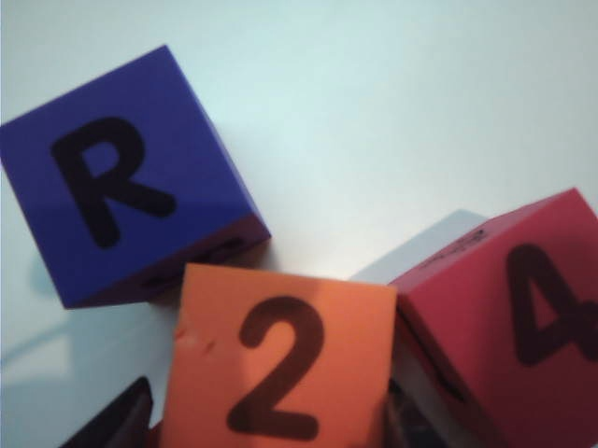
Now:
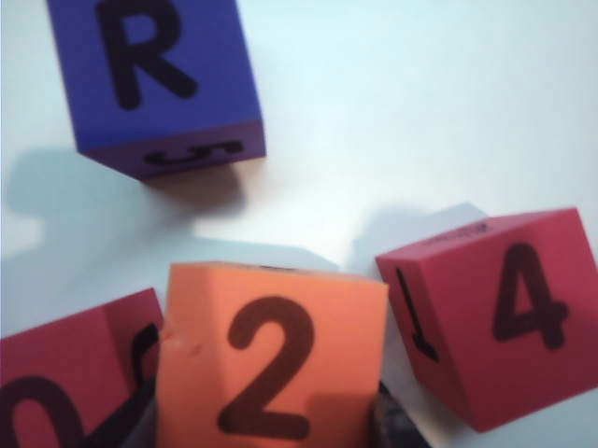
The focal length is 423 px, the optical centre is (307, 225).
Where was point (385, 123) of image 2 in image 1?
[386, 166]
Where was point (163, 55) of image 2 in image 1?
[131, 179]
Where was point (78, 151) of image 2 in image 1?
[69, 308]
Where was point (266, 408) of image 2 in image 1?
moved
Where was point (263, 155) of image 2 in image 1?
[268, 237]
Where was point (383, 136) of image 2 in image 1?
[388, 180]
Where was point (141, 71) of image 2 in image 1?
[112, 202]
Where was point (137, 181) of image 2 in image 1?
[145, 302]
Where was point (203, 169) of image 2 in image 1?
hidden
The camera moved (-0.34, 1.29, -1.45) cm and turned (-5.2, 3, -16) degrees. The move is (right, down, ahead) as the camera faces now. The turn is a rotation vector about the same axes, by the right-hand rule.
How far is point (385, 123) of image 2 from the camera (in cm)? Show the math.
Same point in image 1: (386, 166)
Lens distortion: small
Without the rotation = (386, 166) rotated by (5.2, -3, 16) degrees = (383, 149)
Parallax in y = 149 - 123 = 26 px
Pixels from centre = 149 - 225 = -76 px
Depth = (focal length * move down - pixels from centre * move ahead) / parallax = (423 * 1.29 - (-76) * (-1.45)) / 26 = (545.67 - 110.2) / 26 = 435.47 / 26 = 16.7 cm
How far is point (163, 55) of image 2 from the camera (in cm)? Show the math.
Same point in image 1: (131, 179)
Lens distortion: small
Without the rotation = (131, 179) rotated by (5.2, -3, 16) degrees = (127, 86)
Parallax in x = 127 - 163 = -36 px
Pixels from centre = 127 - 307 = -180 px
Depth = (focal length * move right - pixels from centre * move ahead) / parallax = (423 * (-0.34) - (-180) * (-1.45)) / (-36) = (-143.82 - 261) / (-36) = -404.82 / (-36) = 11.2 cm
